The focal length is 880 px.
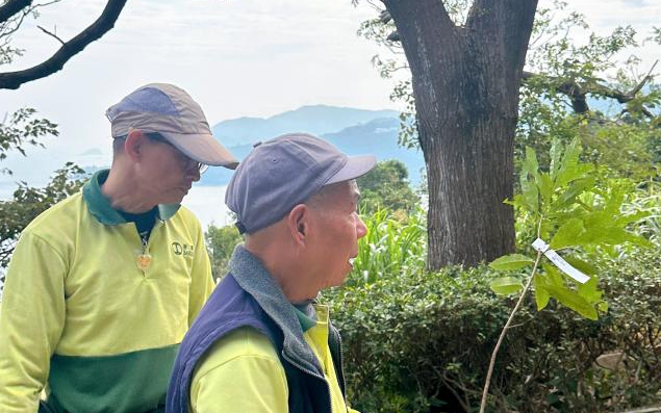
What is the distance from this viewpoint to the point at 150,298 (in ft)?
7.95

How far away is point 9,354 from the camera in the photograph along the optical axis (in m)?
2.22

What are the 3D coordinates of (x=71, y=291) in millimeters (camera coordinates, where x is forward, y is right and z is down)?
(2335, -690, 227)

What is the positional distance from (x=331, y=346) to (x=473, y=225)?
18.1ft

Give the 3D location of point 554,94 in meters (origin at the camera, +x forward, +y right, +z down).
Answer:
(9.93, 2.51, -1.26)

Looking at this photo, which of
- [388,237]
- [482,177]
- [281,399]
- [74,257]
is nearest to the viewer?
[281,399]

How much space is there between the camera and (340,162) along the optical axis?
1639 mm

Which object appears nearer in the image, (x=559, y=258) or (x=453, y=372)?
(x=559, y=258)

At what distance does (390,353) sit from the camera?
212 inches

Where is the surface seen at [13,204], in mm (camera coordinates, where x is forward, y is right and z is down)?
(5516, -1994, -13)

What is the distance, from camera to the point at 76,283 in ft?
7.65

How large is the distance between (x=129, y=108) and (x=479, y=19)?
571cm

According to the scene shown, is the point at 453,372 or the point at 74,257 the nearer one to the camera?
the point at 74,257

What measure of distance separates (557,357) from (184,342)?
4.48 meters

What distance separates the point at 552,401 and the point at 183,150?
4.24m

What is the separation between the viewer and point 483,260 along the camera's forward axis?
709 cm

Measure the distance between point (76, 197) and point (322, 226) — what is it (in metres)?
1.11

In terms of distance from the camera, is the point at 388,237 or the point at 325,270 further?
the point at 388,237

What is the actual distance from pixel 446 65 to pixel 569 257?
5.20m

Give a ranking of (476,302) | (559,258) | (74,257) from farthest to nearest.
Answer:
1. (476,302)
2. (74,257)
3. (559,258)

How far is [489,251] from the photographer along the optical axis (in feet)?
23.7

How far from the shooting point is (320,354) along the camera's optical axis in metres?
1.74

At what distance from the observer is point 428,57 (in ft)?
24.3
